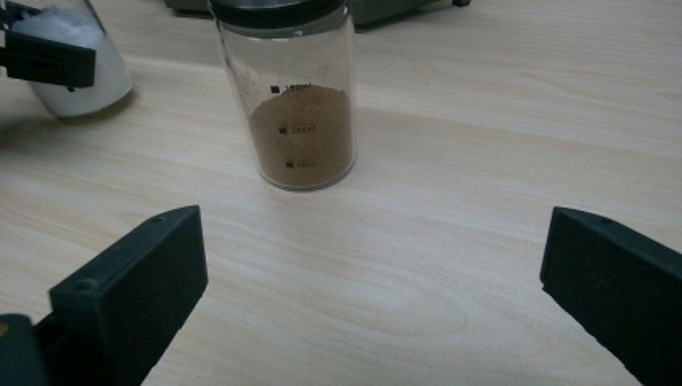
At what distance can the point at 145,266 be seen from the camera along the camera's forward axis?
6.5cm

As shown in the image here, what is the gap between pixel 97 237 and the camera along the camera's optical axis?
18.5 centimetres

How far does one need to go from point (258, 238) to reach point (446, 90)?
17.9 centimetres

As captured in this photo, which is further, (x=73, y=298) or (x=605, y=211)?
(x=605, y=211)

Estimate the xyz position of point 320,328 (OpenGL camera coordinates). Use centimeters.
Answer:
(-0.8, -5.8, -14.8)

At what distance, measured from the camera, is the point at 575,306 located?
0.081 m

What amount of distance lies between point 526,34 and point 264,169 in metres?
0.281

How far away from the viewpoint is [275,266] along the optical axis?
0.555 feet

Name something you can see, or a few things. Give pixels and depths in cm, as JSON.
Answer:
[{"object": "brown jar", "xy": [301, 121], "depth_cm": 16.5}]

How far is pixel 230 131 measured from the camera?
0.242 m

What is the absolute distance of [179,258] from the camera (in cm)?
7.6

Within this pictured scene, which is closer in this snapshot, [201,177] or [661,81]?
[201,177]

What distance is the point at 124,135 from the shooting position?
0.243 meters

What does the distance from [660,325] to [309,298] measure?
0.121 metres

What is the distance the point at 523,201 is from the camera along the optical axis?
0.622ft

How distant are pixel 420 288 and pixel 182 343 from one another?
0.346ft

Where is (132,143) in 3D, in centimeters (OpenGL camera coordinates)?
(-14.2, 3.3, -23.7)
